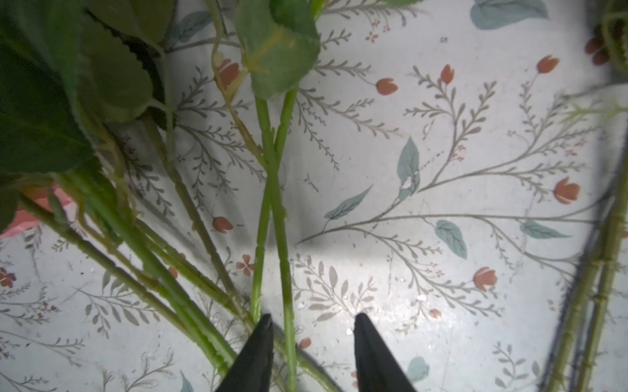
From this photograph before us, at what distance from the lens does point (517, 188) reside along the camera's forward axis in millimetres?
110

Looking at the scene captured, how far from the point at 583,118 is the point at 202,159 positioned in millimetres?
185

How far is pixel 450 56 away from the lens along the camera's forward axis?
106 millimetres

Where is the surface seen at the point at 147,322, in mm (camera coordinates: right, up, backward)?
(-108, -77, -146)

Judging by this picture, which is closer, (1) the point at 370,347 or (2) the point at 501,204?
(1) the point at 370,347

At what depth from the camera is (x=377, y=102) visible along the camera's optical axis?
11.2 cm

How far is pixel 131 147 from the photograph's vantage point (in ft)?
0.42

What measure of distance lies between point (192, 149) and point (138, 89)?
0.121 feet

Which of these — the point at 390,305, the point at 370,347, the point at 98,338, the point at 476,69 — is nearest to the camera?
the point at 370,347

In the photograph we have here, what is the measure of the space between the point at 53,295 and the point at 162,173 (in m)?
0.12

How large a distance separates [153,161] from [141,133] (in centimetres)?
1.6

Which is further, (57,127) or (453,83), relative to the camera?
(453,83)

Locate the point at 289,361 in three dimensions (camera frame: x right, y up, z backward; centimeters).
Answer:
(-1.4, -8.7, -12.6)

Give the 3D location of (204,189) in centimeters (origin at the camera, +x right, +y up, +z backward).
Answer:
(-6.1, 0.3, -12.8)

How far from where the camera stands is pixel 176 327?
0.472 feet

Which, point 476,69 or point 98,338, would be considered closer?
point 476,69

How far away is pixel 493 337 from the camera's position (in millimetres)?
122

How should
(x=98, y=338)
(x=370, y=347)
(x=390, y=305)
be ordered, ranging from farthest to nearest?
1. (x=98, y=338)
2. (x=390, y=305)
3. (x=370, y=347)

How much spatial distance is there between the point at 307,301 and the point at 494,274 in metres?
0.10

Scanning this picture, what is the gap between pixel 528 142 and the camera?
0.11 meters

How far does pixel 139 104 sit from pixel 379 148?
0.354 feet

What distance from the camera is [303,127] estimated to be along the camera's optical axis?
0.386 feet

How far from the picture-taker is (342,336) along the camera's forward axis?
0.13 m
